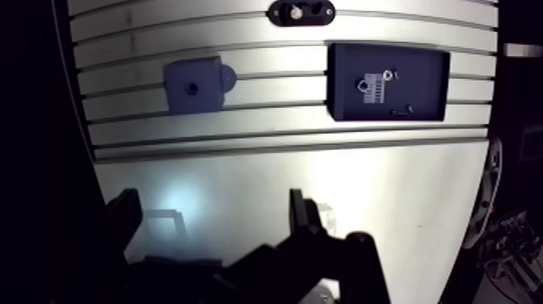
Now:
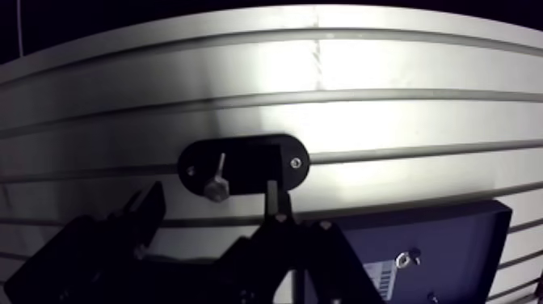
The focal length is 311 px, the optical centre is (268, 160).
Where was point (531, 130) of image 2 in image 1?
[463, 16]
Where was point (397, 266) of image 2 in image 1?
[384, 78]
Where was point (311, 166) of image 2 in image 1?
[336, 16]
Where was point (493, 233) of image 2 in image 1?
[442, 68]
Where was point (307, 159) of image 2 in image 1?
[334, 11]
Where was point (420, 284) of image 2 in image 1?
[400, 96]
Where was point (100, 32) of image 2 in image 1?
out of view
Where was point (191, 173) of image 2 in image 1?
[276, 14]
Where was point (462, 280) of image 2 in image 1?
[427, 101]
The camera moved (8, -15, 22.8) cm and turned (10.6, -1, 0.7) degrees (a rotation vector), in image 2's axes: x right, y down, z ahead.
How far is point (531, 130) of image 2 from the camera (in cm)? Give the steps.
In image 1: (463, 16)
Lens distortion: too large to triangulate
Estimated depth ≈ 24.0 cm
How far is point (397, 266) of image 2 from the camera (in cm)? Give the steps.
In image 1: (384, 78)
Lens distortion: too large to triangulate
Estimated depth ≈ 26.4 cm
